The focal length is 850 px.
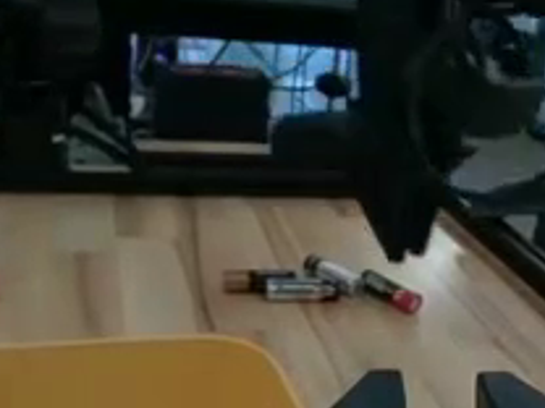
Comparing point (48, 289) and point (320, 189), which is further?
point (320, 189)

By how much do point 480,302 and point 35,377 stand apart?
328 millimetres

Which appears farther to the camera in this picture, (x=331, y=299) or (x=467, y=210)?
(x=467, y=210)

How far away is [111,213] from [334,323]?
24.1 centimetres

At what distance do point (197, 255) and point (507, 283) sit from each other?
0.751 ft

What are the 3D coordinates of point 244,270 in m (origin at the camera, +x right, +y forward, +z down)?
(-0.017, 0.584, 0.047)

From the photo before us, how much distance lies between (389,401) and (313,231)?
599 millimetres

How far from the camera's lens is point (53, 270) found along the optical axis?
58.0cm

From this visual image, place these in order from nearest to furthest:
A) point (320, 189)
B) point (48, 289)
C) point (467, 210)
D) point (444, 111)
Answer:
point (444, 111) < point (48, 289) < point (467, 210) < point (320, 189)

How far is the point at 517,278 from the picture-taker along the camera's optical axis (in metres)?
0.63

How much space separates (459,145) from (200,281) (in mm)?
198

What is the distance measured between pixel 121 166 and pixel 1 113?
10.7cm

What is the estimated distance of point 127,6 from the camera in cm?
104.2

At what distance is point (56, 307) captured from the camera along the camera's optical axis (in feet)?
1.74

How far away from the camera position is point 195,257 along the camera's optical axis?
623 mm

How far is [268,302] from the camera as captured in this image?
55.8 centimetres

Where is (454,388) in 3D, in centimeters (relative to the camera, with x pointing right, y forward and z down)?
(10.2, 46.3, 10.4)

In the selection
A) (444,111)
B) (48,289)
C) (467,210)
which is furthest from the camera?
(467,210)

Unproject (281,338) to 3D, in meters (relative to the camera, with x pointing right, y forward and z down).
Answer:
(0.007, 0.510, 0.082)

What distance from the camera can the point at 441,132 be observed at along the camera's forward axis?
1.649 feet

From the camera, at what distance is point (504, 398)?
9.2 cm

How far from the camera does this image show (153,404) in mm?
378
